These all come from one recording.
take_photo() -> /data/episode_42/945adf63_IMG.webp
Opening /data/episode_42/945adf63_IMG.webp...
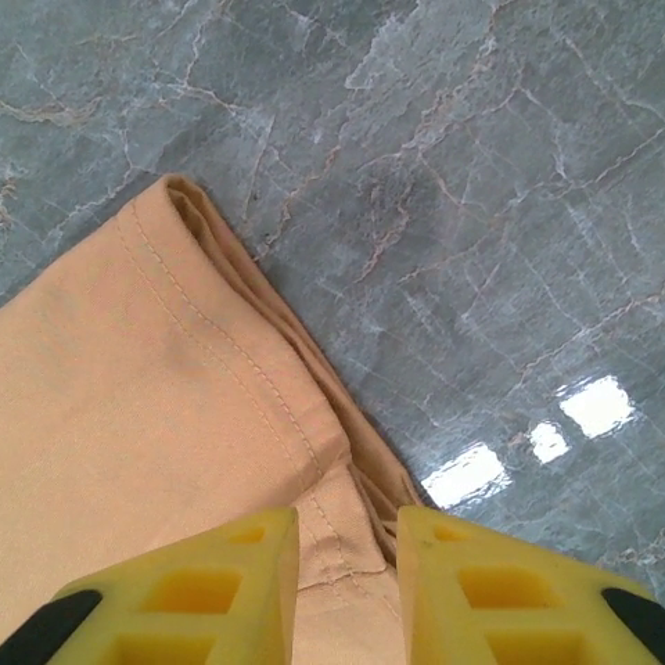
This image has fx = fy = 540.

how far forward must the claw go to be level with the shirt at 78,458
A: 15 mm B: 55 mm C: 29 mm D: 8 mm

B

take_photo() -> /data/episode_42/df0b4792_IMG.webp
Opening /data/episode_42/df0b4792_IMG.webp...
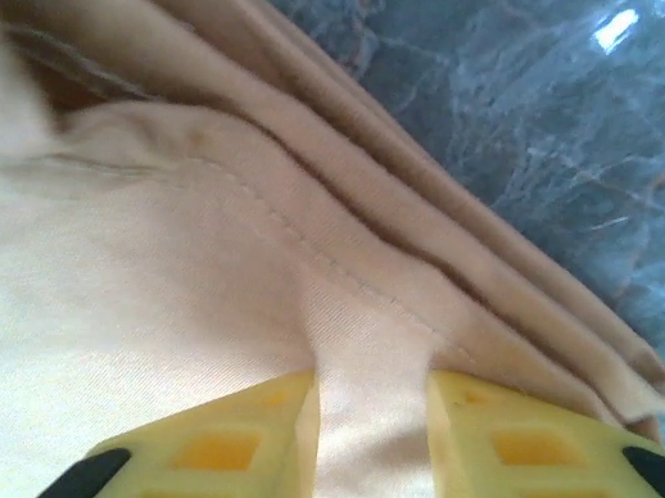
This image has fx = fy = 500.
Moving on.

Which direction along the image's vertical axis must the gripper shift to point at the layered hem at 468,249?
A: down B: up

B

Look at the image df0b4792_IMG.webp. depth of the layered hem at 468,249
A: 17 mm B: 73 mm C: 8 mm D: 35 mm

B

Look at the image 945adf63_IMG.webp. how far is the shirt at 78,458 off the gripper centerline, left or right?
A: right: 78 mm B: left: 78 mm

B

